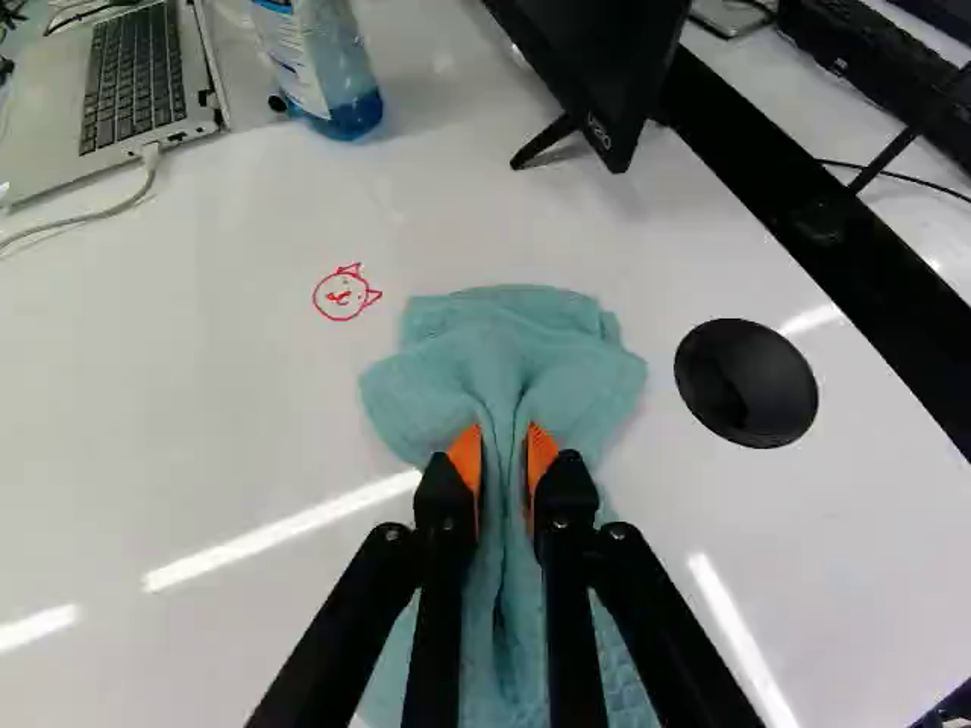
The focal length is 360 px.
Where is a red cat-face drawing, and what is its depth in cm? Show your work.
Pixel: (346, 293)
Opposite edges: (321, 313), (364, 278)
Size in the image = sqrt((364 - 321)^2 + (313 - 278)^2) = 55 px
True size ≈ 4.0 cm
Depth = focal length * true size / size in the image = 360 * 4.0 / 55 = 26.2 cm
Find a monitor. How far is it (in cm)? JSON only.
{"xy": [600, 69], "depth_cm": 22.5}
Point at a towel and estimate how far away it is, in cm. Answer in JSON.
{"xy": [509, 352], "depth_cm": 22.1}
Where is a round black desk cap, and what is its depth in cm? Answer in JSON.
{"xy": [745, 382], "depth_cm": 23.2}
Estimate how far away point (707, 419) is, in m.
0.22
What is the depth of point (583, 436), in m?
0.21
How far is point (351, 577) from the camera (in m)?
0.11
